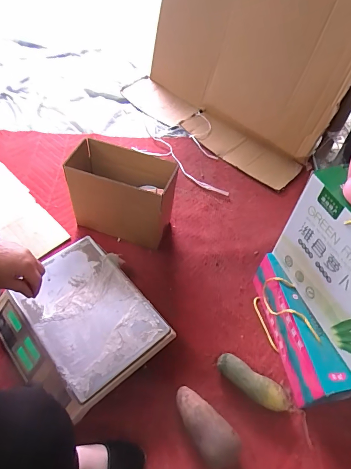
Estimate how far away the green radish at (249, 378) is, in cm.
75.2
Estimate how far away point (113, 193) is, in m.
0.888
